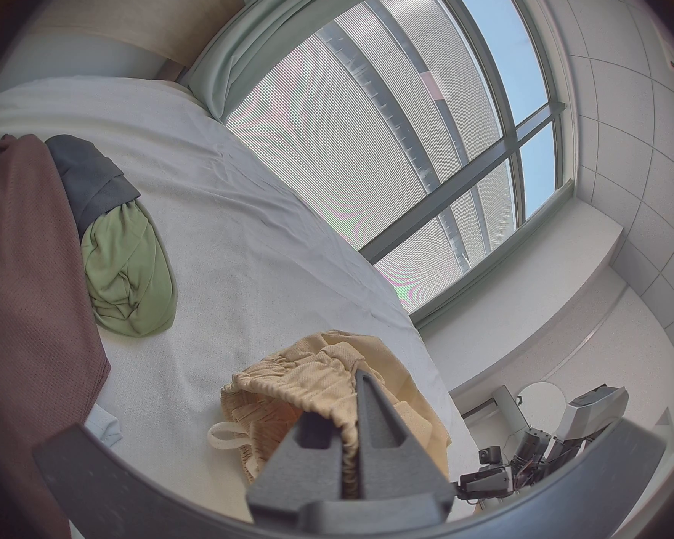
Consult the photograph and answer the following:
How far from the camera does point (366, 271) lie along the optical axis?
1153 mm

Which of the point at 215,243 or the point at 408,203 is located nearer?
the point at 215,243

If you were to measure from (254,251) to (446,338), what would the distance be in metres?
2.066

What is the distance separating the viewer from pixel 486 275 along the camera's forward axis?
1.780 m

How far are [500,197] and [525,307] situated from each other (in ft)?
3.582

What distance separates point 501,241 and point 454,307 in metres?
0.923

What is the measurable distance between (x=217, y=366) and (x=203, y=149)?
21.66 inches

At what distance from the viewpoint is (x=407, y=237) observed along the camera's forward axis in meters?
1.430

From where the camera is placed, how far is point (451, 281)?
1.915 metres

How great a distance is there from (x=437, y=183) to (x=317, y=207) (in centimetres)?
94.8

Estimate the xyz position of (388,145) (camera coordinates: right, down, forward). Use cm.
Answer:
(31.6, -77.9, 109.3)

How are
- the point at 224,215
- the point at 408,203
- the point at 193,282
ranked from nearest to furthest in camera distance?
the point at 193,282 < the point at 224,215 < the point at 408,203

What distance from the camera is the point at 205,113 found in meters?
0.612

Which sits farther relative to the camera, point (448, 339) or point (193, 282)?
point (448, 339)

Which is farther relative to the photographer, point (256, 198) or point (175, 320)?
point (256, 198)

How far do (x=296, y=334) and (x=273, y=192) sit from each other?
1.955 feet

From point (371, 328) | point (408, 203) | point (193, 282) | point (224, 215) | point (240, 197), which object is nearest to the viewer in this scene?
point (193, 282)

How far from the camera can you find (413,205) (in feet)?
4.679

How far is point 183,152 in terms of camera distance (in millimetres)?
343

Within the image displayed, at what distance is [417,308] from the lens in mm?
1983

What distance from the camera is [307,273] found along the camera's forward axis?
0.506 metres

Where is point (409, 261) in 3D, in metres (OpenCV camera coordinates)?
(0.614, -0.071, 1.618)

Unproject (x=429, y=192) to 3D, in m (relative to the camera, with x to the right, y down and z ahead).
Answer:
(0.714, -0.602, 1.382)
